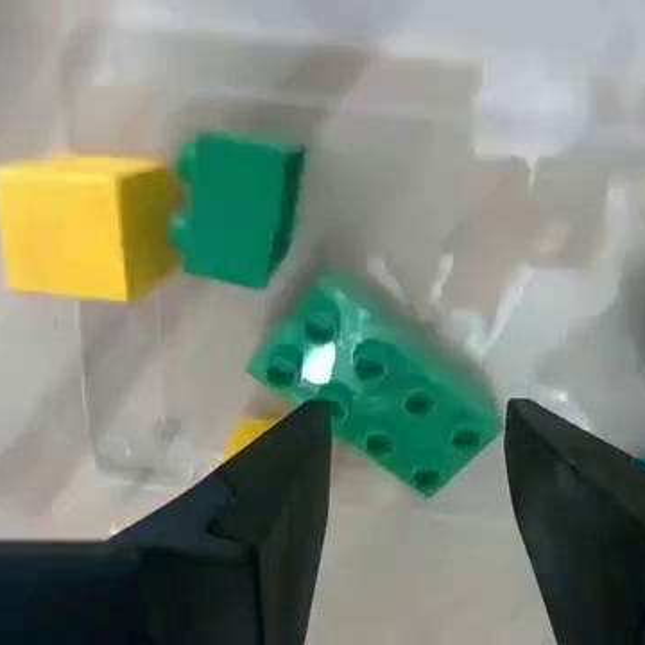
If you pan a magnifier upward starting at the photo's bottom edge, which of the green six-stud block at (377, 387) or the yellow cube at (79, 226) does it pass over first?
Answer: The green six-stud block
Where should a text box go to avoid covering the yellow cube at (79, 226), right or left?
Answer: Right
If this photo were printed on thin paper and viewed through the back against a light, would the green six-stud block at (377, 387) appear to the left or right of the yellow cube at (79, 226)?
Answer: Left
